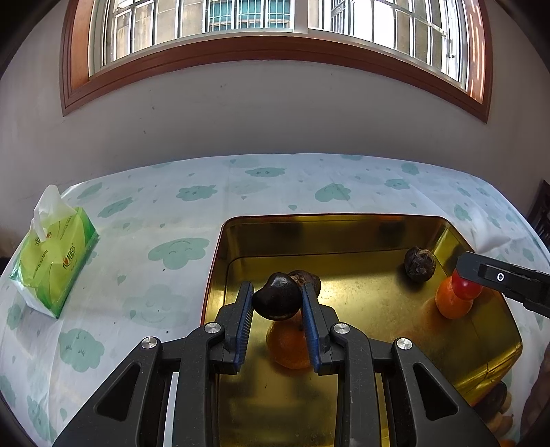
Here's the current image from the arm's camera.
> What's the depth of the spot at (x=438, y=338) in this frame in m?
0.127 meters.
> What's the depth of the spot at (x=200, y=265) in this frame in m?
0.194 meters.
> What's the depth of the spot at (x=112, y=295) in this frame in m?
0.156 meters.
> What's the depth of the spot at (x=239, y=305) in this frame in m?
0.096 meters.
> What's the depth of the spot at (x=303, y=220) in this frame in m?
0.176 meters.
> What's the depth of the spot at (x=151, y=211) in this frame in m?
0.264 meters.
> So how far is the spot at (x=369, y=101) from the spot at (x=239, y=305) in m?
0.588 meters.
